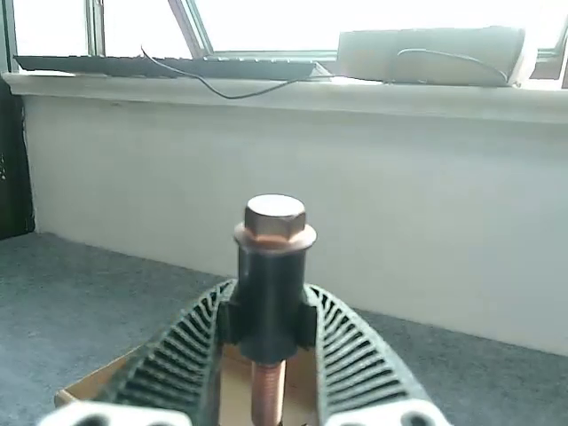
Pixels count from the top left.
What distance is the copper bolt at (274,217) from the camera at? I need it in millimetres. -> It's about 102 mm away.
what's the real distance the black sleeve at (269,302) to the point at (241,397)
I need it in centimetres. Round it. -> roughly 29 cm
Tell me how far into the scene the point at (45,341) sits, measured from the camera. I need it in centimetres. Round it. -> Roughly 43 cm.
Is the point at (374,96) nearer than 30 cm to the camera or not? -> nope
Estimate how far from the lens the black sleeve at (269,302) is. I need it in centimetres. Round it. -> Somewhere near 11 cm.
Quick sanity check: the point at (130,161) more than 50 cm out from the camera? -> yep
